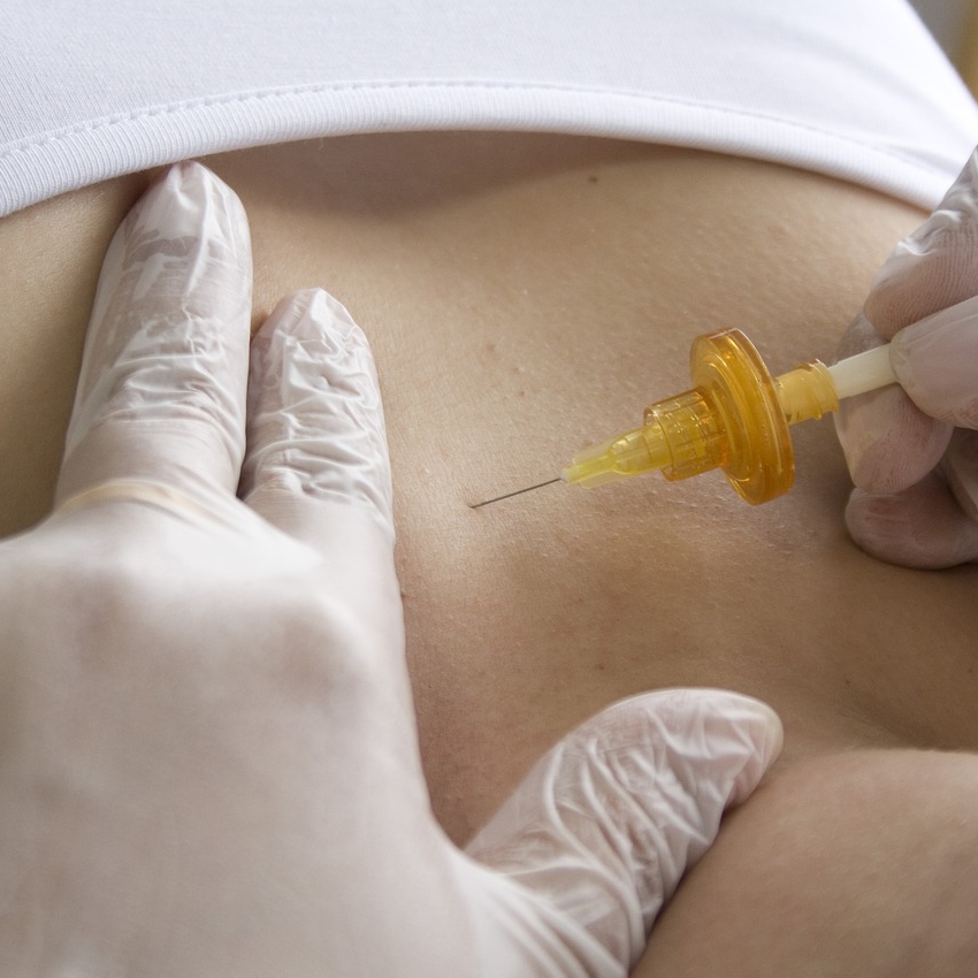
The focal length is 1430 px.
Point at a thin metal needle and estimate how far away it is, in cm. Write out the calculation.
Location: (517, 493)
Opposite edges: (470, 507), (563, 478)
Span in pixels = sqrt((563 - 470)^2 + (507 - 478)^2) = 97 px
Real span ≈ 1.2 cm
Distance from the camera = focal length * real span / span in pixels = 1430 * 1.2 / 97 = 17.7 cm
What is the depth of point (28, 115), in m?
0.156
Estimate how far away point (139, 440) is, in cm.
14.6
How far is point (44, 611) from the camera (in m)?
0.125
